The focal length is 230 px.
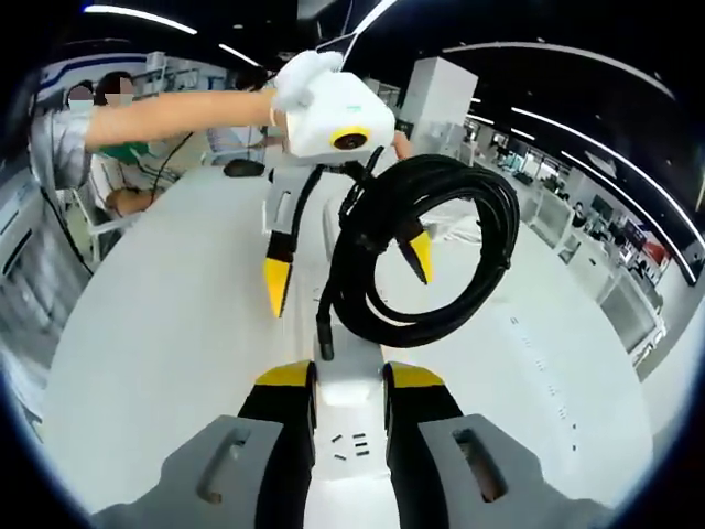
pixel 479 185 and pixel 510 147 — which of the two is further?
pixel 510 147

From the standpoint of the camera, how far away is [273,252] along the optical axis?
0.181 meters

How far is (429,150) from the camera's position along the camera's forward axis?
3.470m

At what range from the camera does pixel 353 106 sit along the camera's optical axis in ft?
0.384

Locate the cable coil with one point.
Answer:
(423, 254)

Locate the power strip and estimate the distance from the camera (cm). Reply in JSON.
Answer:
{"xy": [350, 441], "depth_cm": 12.2}

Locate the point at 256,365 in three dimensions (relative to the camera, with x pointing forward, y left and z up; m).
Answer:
(0.178, 0.084, -0.091)

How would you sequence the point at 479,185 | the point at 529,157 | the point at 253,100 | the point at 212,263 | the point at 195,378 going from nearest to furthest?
the point at 479,185, the point at 195,378, the point at 253,100, the point at 212,263, the point at 529,157

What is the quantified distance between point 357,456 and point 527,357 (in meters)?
0.290

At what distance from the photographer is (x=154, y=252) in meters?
0.234

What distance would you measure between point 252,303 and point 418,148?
13.001 feet

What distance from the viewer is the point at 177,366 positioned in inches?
5.83

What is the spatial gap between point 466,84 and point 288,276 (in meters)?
4.587

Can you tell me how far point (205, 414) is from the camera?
0.127 metres

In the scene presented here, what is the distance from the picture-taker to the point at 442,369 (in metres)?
0.216

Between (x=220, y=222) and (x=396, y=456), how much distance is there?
0.368m

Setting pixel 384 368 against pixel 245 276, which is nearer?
pixel 384 368

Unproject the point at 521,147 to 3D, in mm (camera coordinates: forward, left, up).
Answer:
(3252, -3377, 2282)

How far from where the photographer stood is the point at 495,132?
11.781ft
